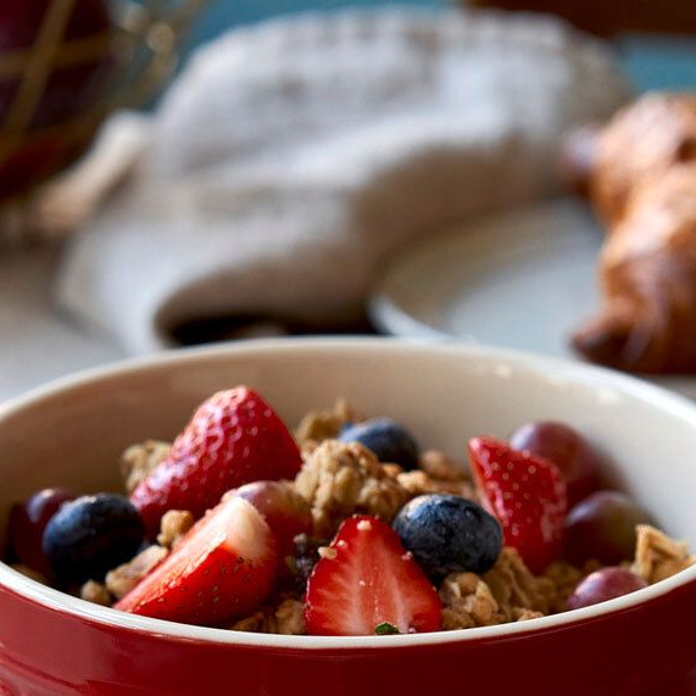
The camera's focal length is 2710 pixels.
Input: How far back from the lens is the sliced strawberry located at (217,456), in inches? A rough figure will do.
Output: about 21 inches
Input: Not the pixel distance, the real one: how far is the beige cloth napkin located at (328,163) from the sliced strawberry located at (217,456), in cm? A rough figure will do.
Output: about 28 centimetres
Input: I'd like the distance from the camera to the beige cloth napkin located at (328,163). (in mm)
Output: about 779 millimetres
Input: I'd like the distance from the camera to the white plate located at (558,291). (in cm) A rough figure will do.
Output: about 77 centimetres
